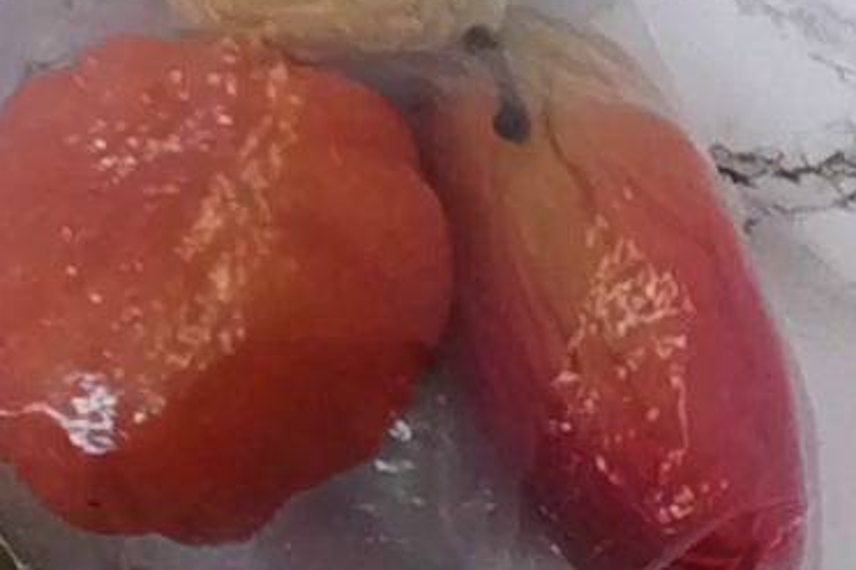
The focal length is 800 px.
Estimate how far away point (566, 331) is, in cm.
10.2
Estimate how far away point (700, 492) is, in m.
0.099
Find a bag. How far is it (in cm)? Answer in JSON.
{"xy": [284, 379], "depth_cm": 9.8}
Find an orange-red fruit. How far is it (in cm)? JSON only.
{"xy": [192, 285], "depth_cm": 9.4}
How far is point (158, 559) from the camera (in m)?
0.144
